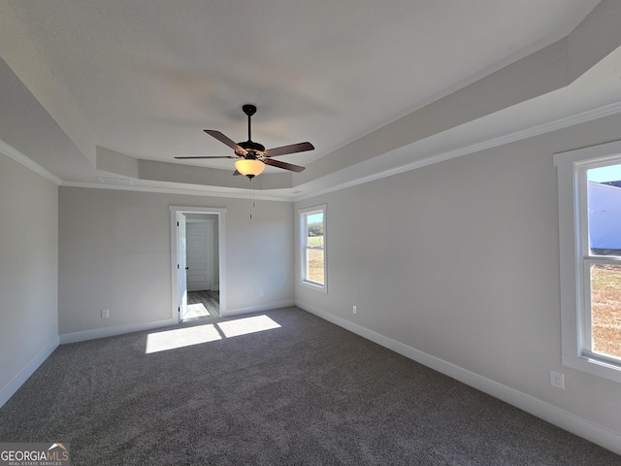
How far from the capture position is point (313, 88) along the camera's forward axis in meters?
2.19

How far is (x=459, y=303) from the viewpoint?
2.87 metres

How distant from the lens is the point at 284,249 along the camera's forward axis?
5.91 m

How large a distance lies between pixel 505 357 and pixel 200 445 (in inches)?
107

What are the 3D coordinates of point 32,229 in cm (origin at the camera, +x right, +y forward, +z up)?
(-324, 313, 4)

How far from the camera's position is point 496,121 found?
2146 mm

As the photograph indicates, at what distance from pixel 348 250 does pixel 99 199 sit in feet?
13.2

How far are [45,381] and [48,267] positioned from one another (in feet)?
4.77

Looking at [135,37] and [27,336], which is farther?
[27,336]

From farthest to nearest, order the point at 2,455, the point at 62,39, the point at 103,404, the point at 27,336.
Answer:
1. the point at 27,336
2. the point at 103,404
3. the point at 2,455
4. the point at 62,39

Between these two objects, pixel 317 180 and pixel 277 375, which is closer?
pixel 277 375

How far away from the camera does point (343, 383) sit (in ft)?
9.21

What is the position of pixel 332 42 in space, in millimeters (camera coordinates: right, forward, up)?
(134, 1646, 1169)

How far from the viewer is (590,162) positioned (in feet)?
6.63

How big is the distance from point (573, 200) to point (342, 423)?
2.54 meters

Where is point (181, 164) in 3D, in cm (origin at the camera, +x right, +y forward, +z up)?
(-205, 427, 109)

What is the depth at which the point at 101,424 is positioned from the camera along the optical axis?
2217mm

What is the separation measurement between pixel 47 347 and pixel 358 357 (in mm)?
4069

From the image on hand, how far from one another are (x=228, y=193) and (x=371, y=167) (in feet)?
9.53

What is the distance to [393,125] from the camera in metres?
2.79

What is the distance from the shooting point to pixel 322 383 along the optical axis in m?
2.81

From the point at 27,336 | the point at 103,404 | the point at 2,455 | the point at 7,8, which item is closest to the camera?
the point at 7,8

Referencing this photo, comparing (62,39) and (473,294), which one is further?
(473,294)
